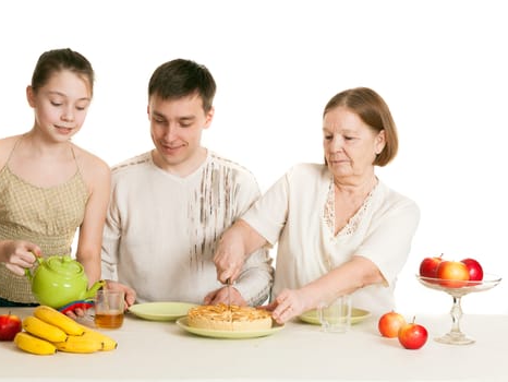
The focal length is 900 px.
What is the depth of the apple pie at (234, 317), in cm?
249.2
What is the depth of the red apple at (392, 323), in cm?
252.9
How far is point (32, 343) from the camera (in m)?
2.250
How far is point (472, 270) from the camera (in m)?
2.547
